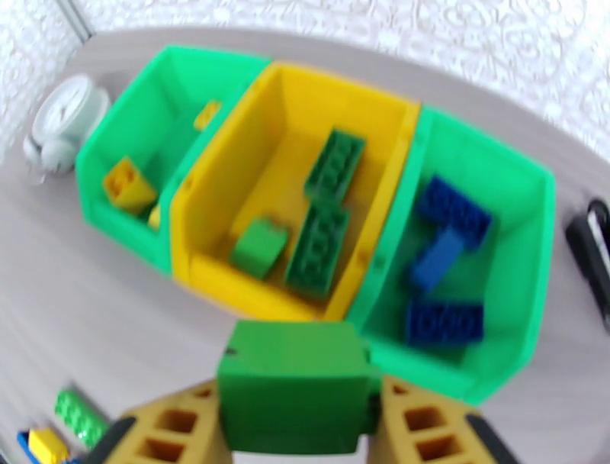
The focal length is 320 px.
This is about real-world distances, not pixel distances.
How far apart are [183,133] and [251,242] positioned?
15.0 cm

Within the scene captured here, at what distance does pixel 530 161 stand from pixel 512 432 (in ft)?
0.76

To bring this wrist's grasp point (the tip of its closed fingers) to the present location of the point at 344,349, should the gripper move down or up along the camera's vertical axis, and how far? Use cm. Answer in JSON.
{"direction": "up", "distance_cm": 1.7}

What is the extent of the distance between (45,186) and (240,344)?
39.2 cm

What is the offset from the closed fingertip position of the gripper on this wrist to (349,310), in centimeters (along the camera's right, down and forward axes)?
(2.2, -0.8, 7.6)

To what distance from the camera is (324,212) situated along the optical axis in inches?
9.24

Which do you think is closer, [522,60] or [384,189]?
[384,189]

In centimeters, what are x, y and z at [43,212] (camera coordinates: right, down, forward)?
(-31.8, -2.7, 28.6)

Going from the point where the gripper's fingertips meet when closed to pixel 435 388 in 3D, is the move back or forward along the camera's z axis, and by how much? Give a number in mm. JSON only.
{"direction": "forward", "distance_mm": 92}

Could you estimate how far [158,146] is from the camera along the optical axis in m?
0.29

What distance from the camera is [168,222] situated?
195mm

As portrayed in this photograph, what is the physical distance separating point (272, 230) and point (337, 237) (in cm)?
4.8

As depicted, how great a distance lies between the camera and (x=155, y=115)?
27.2cm

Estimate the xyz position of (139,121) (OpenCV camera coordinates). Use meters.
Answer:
(-0.153, -0.105, 0.254)

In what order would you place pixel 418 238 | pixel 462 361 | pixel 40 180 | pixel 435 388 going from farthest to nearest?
pixel 40 180 > pixel 418 238 > pixel 462 361 > pixel 435 388

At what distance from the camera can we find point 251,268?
23.3 cm

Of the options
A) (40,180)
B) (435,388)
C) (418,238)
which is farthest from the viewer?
(40,180)

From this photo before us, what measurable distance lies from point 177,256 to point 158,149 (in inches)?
5.79

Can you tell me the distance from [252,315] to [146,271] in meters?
0.12

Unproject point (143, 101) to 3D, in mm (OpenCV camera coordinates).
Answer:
(-148, -123, 248)

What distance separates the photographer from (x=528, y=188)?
0.648 ft

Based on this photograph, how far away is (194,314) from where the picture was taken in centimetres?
24.2

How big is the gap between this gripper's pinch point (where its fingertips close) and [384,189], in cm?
12.7

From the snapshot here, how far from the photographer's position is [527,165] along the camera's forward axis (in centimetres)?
18.5

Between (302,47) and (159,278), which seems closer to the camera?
(159,278)

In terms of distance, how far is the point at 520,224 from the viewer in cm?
20.7

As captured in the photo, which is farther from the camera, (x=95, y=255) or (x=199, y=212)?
(x=95, y=255)
